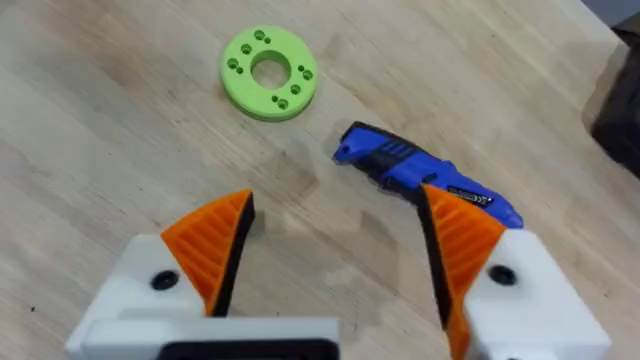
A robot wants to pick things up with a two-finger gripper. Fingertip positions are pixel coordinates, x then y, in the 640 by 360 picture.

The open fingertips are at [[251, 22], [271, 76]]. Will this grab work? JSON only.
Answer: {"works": true}

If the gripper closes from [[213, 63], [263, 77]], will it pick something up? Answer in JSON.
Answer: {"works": true}

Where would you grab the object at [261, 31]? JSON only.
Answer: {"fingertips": [[211, 60], [266, 76]]}

